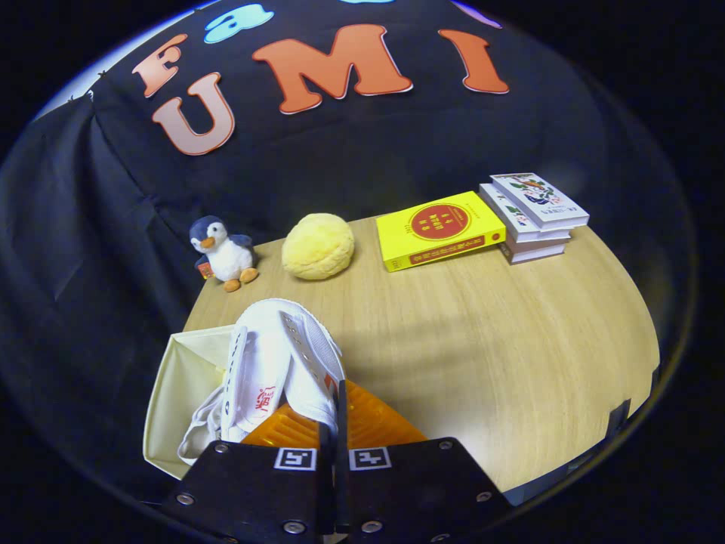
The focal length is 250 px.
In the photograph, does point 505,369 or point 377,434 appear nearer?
point 377,434

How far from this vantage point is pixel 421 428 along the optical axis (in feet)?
0.915

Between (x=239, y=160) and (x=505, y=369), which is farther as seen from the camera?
(x=239, y=160)

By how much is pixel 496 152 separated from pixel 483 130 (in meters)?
0.081

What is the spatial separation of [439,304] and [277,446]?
0.405 meters

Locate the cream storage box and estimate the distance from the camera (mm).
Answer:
(177, 400), 242 mm

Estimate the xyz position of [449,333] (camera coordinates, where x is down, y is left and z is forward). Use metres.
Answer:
(0.115, -0.148, 0.386)

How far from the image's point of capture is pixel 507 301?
0.403 m

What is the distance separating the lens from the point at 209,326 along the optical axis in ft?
1.646

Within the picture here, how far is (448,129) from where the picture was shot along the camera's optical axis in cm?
51.0

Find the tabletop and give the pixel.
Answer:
[507, 340]

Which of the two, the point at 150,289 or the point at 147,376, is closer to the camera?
the point at 147,376

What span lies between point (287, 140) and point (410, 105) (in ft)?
1.118

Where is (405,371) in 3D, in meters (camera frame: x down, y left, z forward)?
(0.175, -0.072, 0.353)

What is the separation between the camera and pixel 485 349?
349mm

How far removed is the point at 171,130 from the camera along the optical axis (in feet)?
1.553

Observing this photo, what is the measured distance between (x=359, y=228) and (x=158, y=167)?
30.08 inches

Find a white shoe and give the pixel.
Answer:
(282,363)

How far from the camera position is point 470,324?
389 millimetres

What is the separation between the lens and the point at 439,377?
33.3cm
